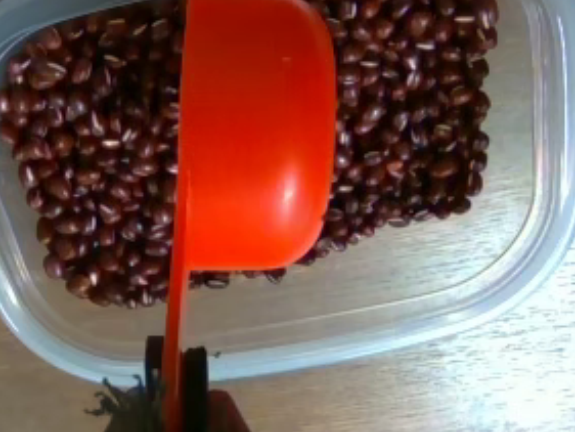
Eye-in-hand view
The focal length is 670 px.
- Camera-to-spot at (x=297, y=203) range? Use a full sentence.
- The spot at (x=297, y=203) appears at a camera distance of 11.7 cm.
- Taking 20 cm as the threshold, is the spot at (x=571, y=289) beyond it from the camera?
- yes
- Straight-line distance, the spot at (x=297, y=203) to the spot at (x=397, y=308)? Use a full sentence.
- The distance of the spot at (x=297, y=203) from the spot at (x=397, y=308) is about 17.1 cm.
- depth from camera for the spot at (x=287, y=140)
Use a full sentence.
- Along the camera's viewing axis, the spot at (x=287, y=140) is 11.4 cm out.
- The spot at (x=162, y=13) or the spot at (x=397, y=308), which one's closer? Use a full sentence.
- Measured from the camera, the closer of the spot at (x=397, y=308) and the spot at (x=162, y=13) is the spot at (x=162, y=13).
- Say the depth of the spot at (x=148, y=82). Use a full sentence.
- The z-distance from the camera to the spot at (x=148, y=82) is 17.3 cm.
